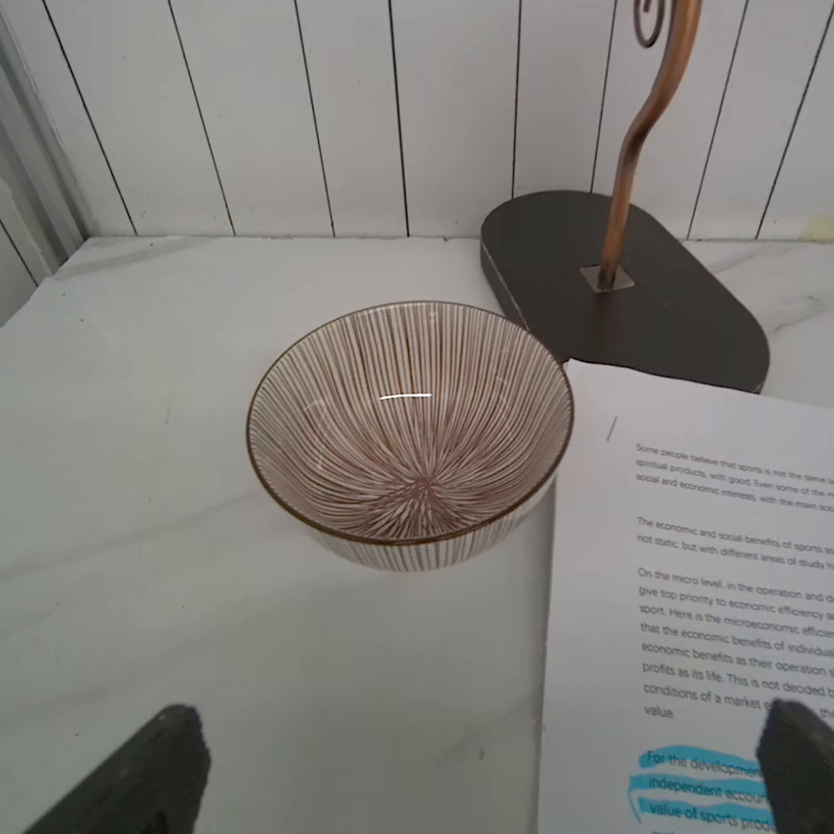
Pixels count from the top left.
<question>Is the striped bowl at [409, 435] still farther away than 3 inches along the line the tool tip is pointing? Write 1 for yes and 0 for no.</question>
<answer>1</answer>
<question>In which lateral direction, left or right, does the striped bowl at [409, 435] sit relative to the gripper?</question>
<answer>left</answer>
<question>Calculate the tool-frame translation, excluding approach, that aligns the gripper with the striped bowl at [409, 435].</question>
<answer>left by 0.9 inches / down by 1.3 inches</answer>
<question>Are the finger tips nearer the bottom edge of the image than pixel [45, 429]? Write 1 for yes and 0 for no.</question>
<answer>1</answer>
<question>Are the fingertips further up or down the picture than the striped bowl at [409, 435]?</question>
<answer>down</answer>
